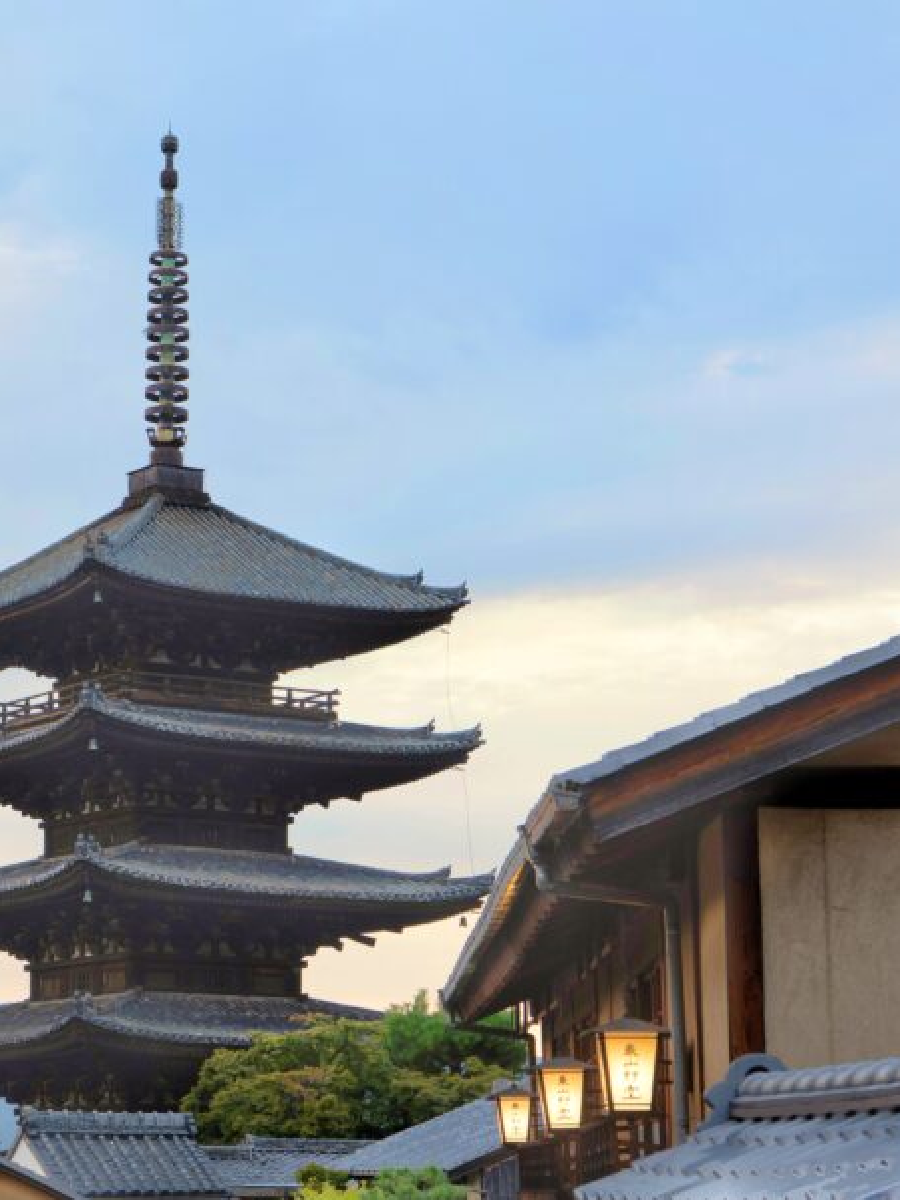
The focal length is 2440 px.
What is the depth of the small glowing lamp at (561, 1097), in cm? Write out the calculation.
Edges: (561, 1061), (561, 1133)
Physical size ≈ 37.5 cm
Size in the image = 1133 − 1061 = 72 px
Distance = focal length × physical size / size in the image = 2440 × 37.5 / 72 = 1270.8 cm
